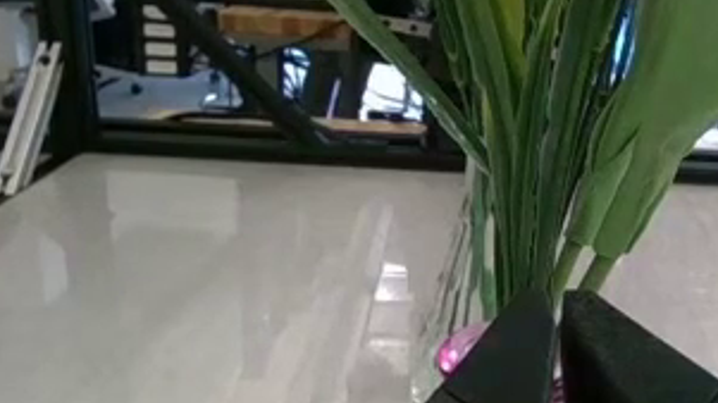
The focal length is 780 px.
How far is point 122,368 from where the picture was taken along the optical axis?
0.46m

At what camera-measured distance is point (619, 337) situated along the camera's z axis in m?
0.08

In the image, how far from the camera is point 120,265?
583 millimetres

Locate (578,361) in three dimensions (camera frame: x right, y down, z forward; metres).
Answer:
(0.026, 0.019, 0.087)

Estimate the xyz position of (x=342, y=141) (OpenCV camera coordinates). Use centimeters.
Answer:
(-1.3, -6.1, 81.0)

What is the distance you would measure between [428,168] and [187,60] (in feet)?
0.91

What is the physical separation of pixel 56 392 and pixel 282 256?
0.20 metres

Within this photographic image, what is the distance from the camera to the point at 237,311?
1.699ft

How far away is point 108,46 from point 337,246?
0.38m

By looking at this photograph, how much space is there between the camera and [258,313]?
51.4 cm

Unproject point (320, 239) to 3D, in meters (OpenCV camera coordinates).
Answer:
(-0.027, 0.030, 0.623)

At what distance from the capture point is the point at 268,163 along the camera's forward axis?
2.636 ft

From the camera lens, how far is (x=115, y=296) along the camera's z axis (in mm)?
540

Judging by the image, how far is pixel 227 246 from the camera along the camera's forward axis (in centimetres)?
61.1

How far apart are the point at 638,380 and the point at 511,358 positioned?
0.01 metres

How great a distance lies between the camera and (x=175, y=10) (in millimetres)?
787
